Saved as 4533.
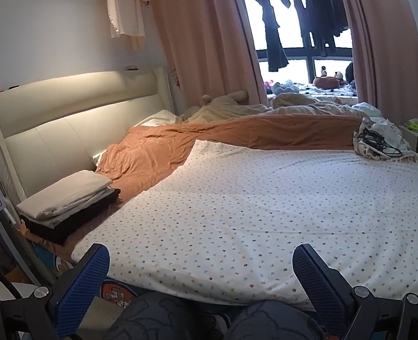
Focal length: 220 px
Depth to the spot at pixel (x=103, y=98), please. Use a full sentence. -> Measured from the camera, the spot at pixel (x=103, y=98) is 5 feet away.
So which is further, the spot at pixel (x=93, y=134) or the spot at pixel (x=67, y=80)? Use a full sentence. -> Comparing how far the spot at pixel (x=93, y=134) and the spot at pixel (x=67, y=80) are from the camera, the farther is the spot at pixel (x=93, y=134).
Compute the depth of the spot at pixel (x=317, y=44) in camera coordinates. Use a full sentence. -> The distance from the camera to the spot at pixel (x=317, y=44) is 6 feet.
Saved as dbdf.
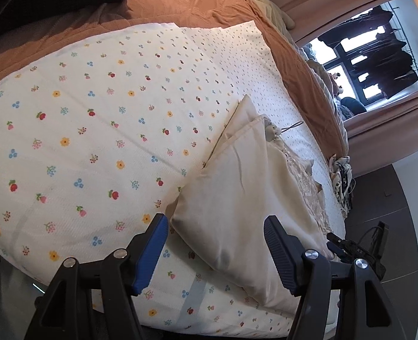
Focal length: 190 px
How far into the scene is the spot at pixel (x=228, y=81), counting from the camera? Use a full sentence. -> The depth at the spot at pixel (x=228, y=81) is 1 foot.
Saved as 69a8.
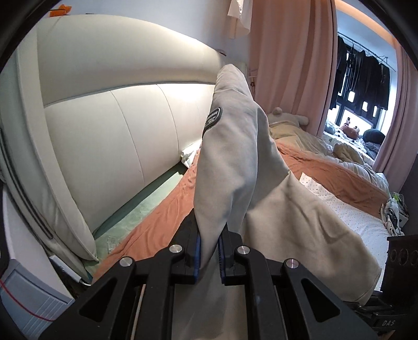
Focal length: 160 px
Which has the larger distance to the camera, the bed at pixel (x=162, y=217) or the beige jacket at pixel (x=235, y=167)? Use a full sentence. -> Of the bed at pixel (x=162, y=217) and the beige jacket at pixel (x=235, y=167), the one with the larger depth is the bed.
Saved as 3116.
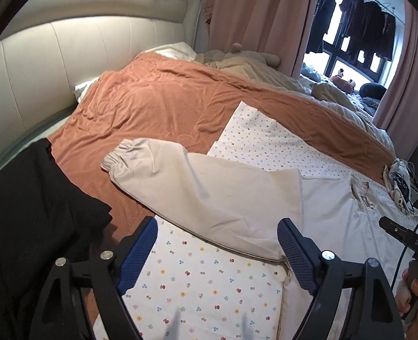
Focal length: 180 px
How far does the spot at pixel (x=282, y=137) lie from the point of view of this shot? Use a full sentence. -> As far as I can tell, the spot at pixel (x=282, y=137) is 2 feet from the camera.
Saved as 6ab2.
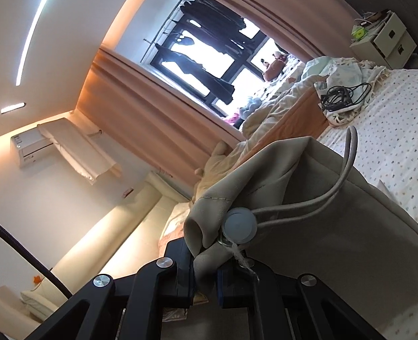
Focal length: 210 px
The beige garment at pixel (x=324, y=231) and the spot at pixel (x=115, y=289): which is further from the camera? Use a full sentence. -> In this photo, of the beige garment at pixel (x=324, y=231) and the spot at pixel (x=115, y=289), the more distant one is the beige garment at pixel (x=324, y=231).
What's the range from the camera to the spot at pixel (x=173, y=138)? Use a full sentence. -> From where the picture was taken, the spot at pixel (x=173, y=138) is about 6 feet away.
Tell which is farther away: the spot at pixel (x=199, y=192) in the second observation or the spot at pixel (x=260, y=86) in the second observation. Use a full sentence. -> Between the spot at pixel (x=199, y=192) in the second observation and the spot at pixel (x=260, y=86) in the second observation, the more distant from the lens is the spot at pixel (x=260, y=86) in the second observation.
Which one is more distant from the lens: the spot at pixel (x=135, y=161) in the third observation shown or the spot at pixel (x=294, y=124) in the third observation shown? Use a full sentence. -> Measured from the camera, the farther of the spot at pixel (x=135, y=161) in the third observation shown and the spot at pixel (x=294, y=124) in the third observation shown is the spot at pixel (x=294, y=124) in the third observation shown.
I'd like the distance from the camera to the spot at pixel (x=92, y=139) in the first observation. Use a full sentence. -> The estimated depth of the spot at pixel (x=92, y=139) in the first observation from the camera is 4 feet.
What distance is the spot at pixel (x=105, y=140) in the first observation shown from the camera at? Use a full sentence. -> The spot at pixel (x=105, y=140) in the first observation shown is at a depth of 5 feet.
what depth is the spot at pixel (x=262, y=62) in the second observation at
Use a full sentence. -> The camera sees the spot at pixel (x=262, y=62) in the second observation at a depth of 2 feet.
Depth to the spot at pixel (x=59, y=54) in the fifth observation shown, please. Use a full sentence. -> The range from the camera to the spot at pixel (x=59, y=54) in the fifth observation shown is 4 feet.
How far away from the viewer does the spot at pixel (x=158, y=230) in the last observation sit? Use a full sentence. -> The distance between the camera and the spot at pixel (x=158, y=230) in the last observation comes out to 5 feet.
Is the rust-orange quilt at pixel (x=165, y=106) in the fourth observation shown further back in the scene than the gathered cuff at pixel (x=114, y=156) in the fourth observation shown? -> yes
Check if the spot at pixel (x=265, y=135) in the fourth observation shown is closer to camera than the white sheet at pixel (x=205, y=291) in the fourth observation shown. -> no
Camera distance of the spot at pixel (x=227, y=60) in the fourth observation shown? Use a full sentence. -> In camera coordinates, the spot at pixel (x=227, y=60) in the fourth observation shown has a depth of 3 feet.
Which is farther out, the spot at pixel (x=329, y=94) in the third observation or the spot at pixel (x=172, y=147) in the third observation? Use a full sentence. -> Comparing the spot at pixel (x=329, y=94) in the third observation with the spot at pixel (x=172, y=147) in the third observation, the object at greater depth is the spot at pixel (x=329, y=94) in the third observation.
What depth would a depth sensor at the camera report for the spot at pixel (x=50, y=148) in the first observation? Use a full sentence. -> The spot at pixel (x=50, y=148) in the first observation lies at roughly 3 feet from the camera.
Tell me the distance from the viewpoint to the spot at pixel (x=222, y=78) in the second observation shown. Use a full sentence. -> From the lens, the spot at pixel (x=222, y=78) in the second observation shown is about 1 foot away.
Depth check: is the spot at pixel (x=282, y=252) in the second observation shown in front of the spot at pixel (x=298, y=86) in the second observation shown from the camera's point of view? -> yes
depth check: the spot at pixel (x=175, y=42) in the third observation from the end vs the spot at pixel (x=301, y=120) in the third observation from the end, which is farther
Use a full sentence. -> Between the spot at pixel (x=175, y=42) in the third observation from the end and the spot at pixel (x=301, y=120) in the third observation from the end, the more distant from the lens is the spot at pixel (x=301, y=120) in the third observation from the end.
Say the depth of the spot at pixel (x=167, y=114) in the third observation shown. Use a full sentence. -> The spot at pixel (x=167, y=114) in the third observation shown is at a depth of 2 feet.
